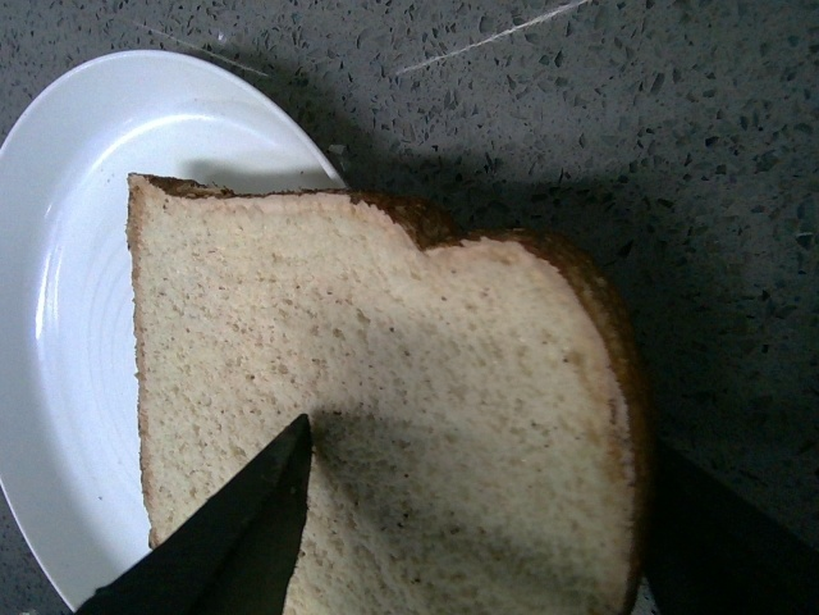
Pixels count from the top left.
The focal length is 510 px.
Tell me whether the jaws would still fall short of the plate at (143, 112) once pushed 50 mm along their axis.
yes
how much left or right till im lined up with the plate
I need it in millimeters. Answer in a sentence.
The horizontal offset in the image from the tool tip to the plate is 84 mm left.
The bread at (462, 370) within 10 mm of the fingers' ends?
no
